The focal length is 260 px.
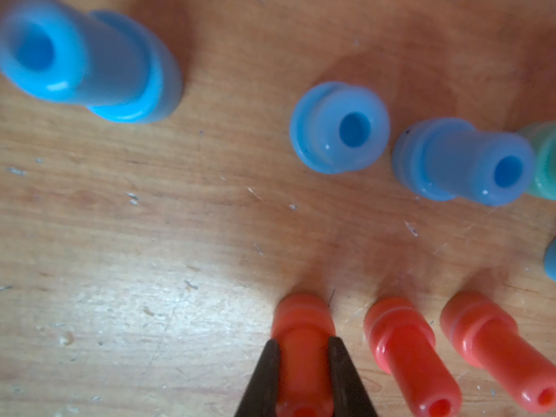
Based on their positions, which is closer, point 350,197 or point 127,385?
point 350,197

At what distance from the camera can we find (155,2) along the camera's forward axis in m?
0.084

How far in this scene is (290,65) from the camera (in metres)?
0.087

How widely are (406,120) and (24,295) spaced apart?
0.158 m

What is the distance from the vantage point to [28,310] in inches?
4.37

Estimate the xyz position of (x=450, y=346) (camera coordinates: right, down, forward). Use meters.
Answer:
(0.086, 0.064, 0.119)

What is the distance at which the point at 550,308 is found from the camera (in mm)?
113

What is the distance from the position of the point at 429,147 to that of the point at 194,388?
5.32 inches

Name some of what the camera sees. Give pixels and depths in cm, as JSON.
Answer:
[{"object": "red stamp", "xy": [302, 317], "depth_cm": 9.4}]

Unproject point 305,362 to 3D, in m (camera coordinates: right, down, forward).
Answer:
(0.009, 0.045, 0.081)

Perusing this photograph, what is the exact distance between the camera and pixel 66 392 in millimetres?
121

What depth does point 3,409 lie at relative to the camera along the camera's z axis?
12.3 cm

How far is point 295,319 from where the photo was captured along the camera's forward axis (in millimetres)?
94

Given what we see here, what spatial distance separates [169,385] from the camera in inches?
4.78

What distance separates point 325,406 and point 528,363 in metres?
0.075

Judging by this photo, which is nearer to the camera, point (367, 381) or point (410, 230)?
point (410, 230)

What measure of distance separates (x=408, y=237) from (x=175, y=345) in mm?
109

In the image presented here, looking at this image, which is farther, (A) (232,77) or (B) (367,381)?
(B) (367,381)
